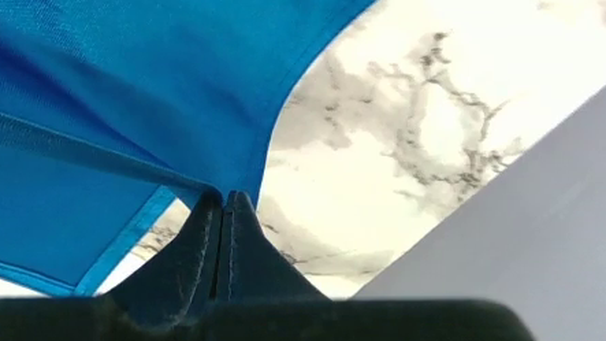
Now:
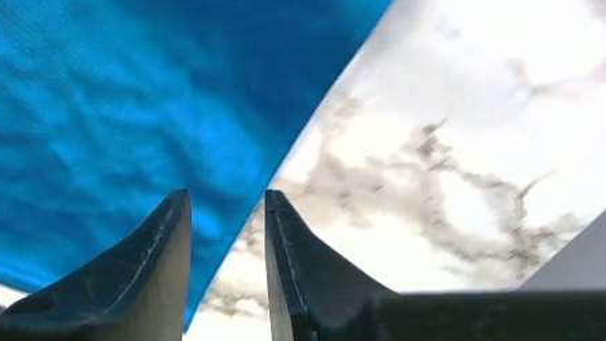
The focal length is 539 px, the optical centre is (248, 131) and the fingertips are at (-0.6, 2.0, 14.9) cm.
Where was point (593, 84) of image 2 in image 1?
[590, 4]
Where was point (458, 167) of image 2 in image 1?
[448, 83]
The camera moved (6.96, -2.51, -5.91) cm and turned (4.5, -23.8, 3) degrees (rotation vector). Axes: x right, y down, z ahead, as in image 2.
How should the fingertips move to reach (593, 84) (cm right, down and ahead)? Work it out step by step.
In image 1: (590, 4)
Lens distortion: small
Without the rotation = (590, 4) rotated by (-4.5, 23.8, -3) degrees = (1024, -37)
Shift in x = 1024 - 593 = 431 px
Pixels from centre = 1024 - 248 = 776 px
Depth = (focal length × move right - pixels from centre × move ahead) / shift = (539 × 6.96 - 776 × (-5.91)) / 431 = (3751.44 - (-4586.16)) / 431 = 8337.6 / 431 = 19.3 cm
Right of the camera ≈ 12.5 cm
Down from the camera ≈ -1.7 cm
From the fingertips = (right, down, depth) - fingertips = (12.5, -1.7, 19.3) - (-0.6, 2.0, 14.9) = (13.1, -3.7, 4.4) cm
Between the fingers? no
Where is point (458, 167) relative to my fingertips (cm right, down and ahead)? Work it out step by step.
In image 1: (448, 83)
Lens distortion: small
Without the rotation = (448, 83) rotated by (-4.5, 23.8, -3) degrees = (766, 97)
Shift in x = 766 - 458 = 308 px
Pixels from centre = 766 - 248 = 518 px
Depth = (focal length × move right - pixels from centre × move ahead) / shift = (539 × 6.96 - 518 × (-5.91)) / 308 = (3751.44 - (-3061.38)) / 308 = 6812.82 / 308 = 22.1 cm
Right of the camera = (x - centre x) × depth / focal length = (458 - 248) × 22.1 / 539 = 8.6 cm
Down from the camera = (y - centre y) × depth / focal length = (167 - 131) × 22.1 / 539 = 1.5 cm
From the fingertips = (right, down, depth) - fingertips = (8.6, 1.5, 22.1) - (-0.6, 2.0, 14.9) = (9.2, -0.5, 7.2) cm
Between the fingers? no
